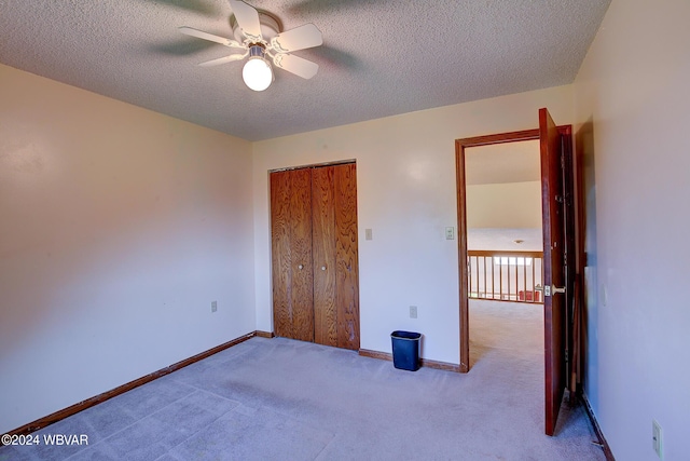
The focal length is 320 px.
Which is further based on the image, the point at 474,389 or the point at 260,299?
the point at 260,299

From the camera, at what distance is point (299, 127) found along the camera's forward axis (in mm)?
3551

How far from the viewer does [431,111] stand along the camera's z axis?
3.05 metres

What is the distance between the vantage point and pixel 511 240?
7.58 m

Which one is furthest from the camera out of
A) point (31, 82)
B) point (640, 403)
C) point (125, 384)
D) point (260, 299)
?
point (260, 299)

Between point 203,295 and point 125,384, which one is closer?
point 125,384

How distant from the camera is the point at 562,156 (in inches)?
96.6

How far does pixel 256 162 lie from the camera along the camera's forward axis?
4.09 m

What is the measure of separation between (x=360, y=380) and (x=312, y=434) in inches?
32.1

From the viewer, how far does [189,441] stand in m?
2.04

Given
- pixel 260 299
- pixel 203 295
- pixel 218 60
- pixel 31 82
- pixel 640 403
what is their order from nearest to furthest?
pixel 640 403
pixel 218 60
pixel 31 82
pixel 203 295
pixel 260 299

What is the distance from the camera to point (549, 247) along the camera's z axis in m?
1.93

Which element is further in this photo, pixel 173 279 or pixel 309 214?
pixel 309 214

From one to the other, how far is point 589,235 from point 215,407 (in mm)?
2933

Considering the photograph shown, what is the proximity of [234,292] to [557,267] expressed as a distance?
3.19 m

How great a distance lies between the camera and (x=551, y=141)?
207 centimetres

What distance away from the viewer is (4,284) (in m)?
2.09

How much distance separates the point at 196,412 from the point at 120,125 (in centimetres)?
236

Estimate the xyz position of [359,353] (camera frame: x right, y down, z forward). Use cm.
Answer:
(15, 129, 340)

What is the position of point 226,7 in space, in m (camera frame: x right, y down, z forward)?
(-0.58, -1.09, 1.59)

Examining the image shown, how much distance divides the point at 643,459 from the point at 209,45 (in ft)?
9.63

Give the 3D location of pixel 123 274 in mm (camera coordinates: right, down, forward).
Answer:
(-1852, 370, 2711)

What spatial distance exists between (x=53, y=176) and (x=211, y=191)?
1356mm
